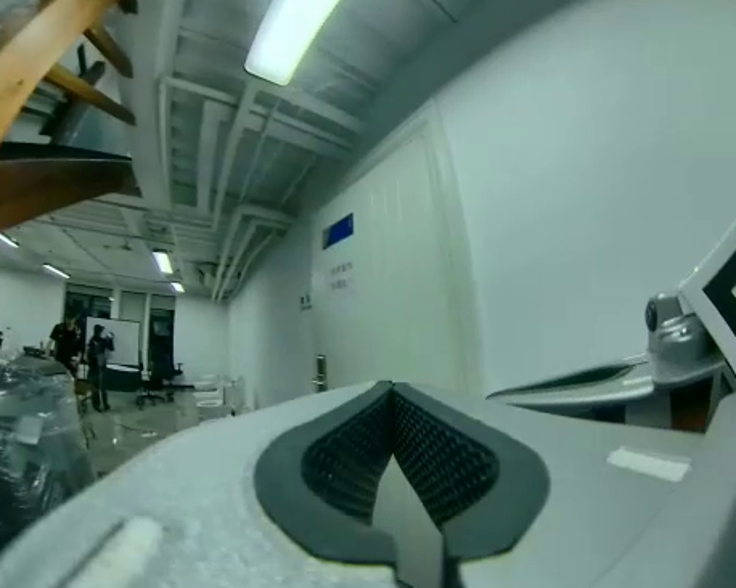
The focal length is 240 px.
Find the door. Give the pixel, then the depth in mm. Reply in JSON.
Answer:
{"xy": [384, 286], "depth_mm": 929}

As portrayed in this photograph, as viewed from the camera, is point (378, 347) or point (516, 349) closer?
point (516, 349)

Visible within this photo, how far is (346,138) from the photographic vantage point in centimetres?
124.5

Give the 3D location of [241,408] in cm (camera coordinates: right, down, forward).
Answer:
(-166.3, 153.5, 293.7)

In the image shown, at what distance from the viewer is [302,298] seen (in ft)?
5.591

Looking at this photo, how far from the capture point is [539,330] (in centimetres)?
49.7

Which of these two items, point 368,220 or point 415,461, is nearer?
point 415,461

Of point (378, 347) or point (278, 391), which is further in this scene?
point (278, 391)

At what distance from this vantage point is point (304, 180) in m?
1.867

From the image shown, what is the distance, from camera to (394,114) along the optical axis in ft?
3.095

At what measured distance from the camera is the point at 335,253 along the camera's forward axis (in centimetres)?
122.7

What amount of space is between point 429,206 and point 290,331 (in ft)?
4.928

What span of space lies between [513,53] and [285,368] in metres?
2.317

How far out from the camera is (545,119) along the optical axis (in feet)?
1.483

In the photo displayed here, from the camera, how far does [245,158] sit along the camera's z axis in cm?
158.6

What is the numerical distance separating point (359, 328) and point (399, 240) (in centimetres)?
41.4

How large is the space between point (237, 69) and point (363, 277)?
4.234 ft

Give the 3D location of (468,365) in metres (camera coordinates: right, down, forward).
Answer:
(0.279, 0.206, 0.643)
